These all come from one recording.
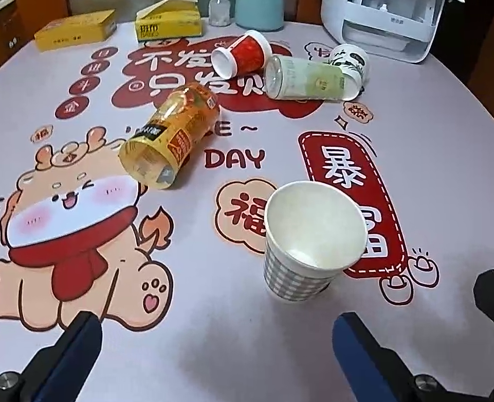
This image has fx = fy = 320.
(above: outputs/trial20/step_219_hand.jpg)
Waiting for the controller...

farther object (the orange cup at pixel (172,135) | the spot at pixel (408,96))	The spot at pixel (408,96)
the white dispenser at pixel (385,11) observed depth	53.7 centimetres
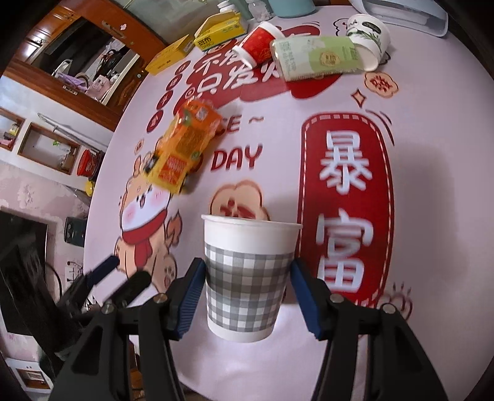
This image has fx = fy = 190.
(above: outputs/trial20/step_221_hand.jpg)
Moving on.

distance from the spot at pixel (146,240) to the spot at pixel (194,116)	20.3 centimetres
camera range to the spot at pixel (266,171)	20.3 centimetres
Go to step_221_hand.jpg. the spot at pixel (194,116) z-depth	20.0 centimetres
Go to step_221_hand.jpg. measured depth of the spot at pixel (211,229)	11.0 centimetres
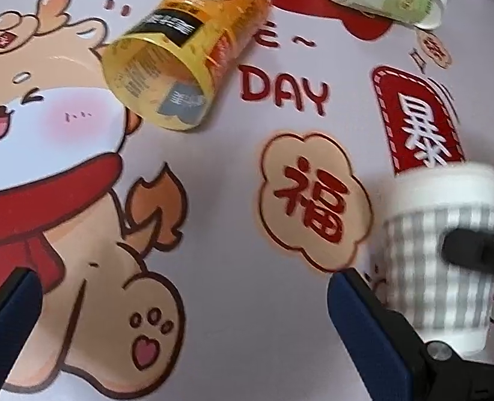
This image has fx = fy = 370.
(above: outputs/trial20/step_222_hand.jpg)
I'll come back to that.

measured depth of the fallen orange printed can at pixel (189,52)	16.2 centimetres
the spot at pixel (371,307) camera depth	9.4 centimetres
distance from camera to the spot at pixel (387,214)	18.1 centimetres
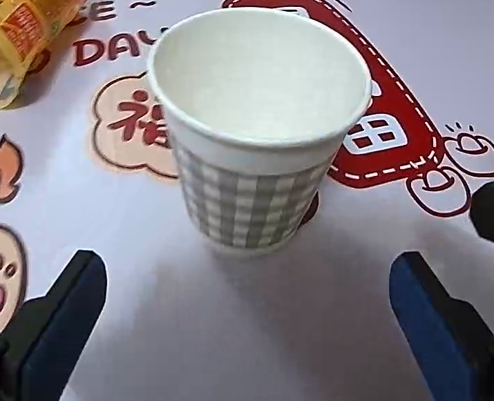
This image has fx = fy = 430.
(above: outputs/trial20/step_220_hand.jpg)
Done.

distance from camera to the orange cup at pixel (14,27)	19.9 centimetres
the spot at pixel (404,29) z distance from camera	31.4 centimetres
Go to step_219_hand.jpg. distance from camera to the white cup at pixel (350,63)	44.4 centimetres
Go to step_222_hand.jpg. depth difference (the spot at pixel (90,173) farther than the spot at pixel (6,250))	2.9 centimetres
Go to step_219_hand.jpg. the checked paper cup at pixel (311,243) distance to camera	23.0 centimetres
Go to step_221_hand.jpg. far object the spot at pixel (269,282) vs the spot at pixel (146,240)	The spot at pixel (146,240)
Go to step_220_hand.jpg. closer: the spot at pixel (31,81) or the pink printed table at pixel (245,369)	The pink printed table at pixel (245,369)
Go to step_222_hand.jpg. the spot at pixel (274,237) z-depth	20.6 centimetres
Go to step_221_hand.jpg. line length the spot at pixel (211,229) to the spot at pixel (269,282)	4.7 centimetres
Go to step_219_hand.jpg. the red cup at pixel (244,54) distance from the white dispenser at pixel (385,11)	36.2 centimetres
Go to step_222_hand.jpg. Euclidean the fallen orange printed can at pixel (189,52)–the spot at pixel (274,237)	10.8 centimetres
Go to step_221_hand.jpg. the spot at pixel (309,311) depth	8.2 centimetres
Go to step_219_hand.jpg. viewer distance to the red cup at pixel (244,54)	44.7 centimetres
